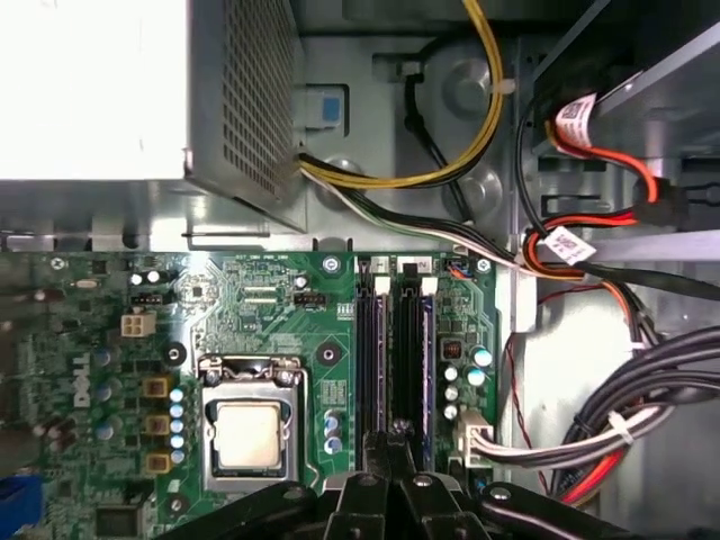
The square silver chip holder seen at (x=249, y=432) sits 0.21 metres from the camera.
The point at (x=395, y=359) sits 0.21 metres from the camera.
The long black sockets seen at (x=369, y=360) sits 0.21 metres from the camera.
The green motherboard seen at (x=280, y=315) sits 0.21 metres from the camera.
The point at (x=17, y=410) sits 0.22 metres from the camera.
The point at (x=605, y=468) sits 0.16 metres from the camera.
